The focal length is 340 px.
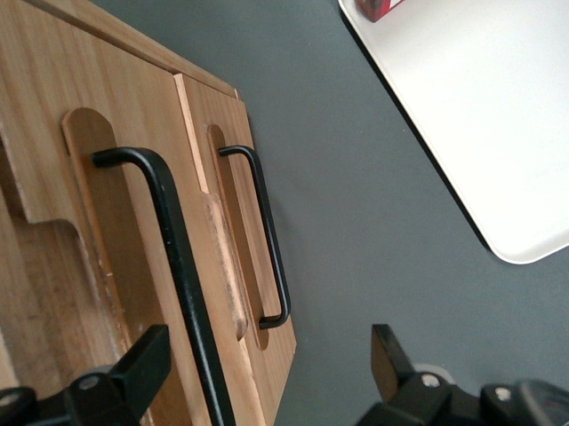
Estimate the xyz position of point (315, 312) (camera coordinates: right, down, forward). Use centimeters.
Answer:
(3.4, 13.1, 44.9)

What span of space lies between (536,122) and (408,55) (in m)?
0.15

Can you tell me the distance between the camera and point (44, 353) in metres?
0.12

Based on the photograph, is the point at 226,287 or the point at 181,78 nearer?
the point at 181,78

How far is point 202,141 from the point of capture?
0.27 m

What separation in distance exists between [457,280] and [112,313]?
0.38 metres

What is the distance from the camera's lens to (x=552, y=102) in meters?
0.35

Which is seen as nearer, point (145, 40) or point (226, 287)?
point (145, 40)

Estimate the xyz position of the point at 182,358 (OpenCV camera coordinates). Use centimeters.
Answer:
(-6.0, 8.2, 19.2)

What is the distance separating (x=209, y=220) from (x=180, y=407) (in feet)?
0.44

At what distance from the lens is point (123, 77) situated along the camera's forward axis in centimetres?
19.7

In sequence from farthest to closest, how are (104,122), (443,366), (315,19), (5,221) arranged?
(443,366)
(315,19)
(104,122)
(5,221)

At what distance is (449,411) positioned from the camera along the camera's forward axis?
0.09 meters

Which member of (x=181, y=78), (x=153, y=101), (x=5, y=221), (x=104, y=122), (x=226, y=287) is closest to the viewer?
(x=5, y=221)

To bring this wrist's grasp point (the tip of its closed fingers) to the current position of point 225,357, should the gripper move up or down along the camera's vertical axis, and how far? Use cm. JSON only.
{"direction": "down", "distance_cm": 5.6}

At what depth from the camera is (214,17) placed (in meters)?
0.41

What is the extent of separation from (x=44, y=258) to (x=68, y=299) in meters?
0.02

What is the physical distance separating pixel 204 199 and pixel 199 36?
251 millimetres

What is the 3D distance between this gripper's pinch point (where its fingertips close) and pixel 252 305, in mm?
161

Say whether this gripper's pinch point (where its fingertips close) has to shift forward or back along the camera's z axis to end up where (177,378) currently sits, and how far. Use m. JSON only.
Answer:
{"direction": "forward", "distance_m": 0.029}

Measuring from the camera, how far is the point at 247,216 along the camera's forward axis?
0.34 metres

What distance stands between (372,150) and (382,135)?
0.02 metres

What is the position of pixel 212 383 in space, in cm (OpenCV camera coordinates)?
(-3.6, 8.2, 16.3)

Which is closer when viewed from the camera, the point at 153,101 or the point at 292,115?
the point at 153,101

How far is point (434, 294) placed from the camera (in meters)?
0.41

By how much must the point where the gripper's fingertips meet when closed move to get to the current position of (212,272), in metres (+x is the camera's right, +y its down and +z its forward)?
(-0.049, -0.008, 0.106)

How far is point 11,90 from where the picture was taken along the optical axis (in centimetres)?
12.8
